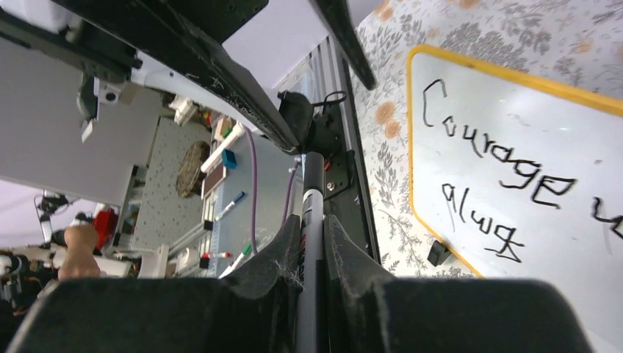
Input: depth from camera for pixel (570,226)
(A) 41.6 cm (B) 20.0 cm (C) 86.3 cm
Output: B
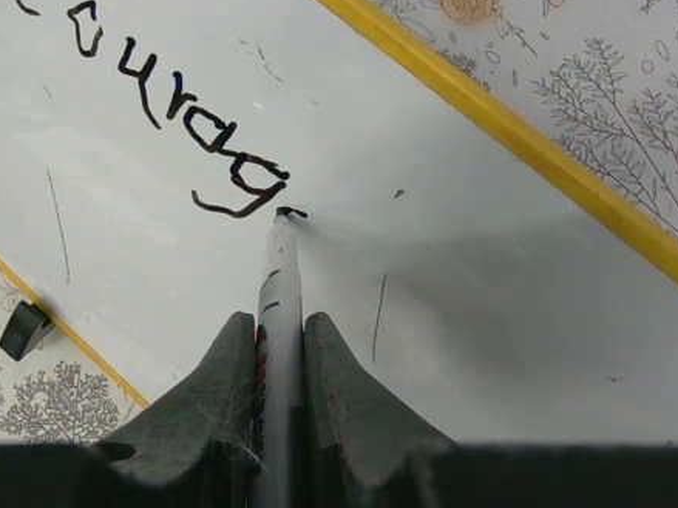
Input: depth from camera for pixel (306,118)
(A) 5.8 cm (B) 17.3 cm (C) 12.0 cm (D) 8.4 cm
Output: B
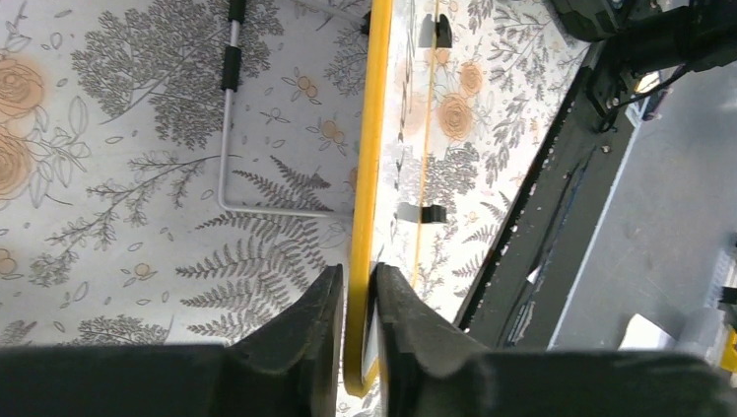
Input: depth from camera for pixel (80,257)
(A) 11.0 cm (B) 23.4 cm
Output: B
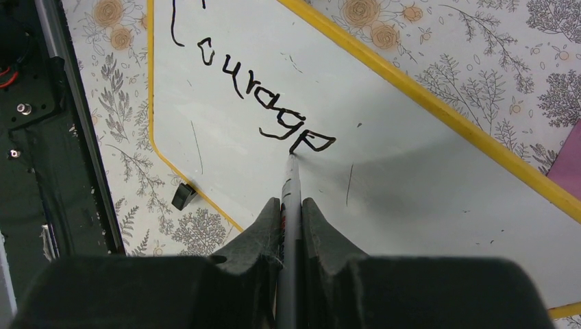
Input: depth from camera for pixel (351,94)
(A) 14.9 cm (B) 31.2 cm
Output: A
